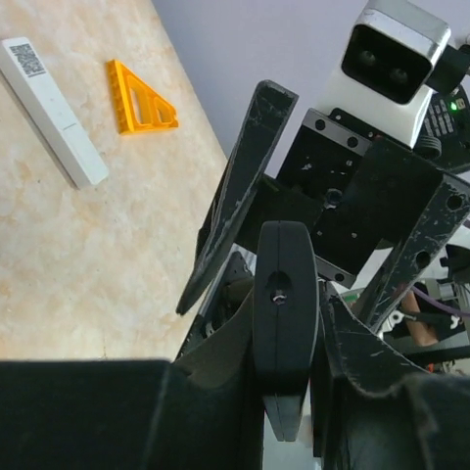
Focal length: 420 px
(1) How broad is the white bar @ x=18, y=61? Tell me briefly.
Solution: About 3.7 cm.
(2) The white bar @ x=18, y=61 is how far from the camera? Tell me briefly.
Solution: Maybe 38.5 cm.
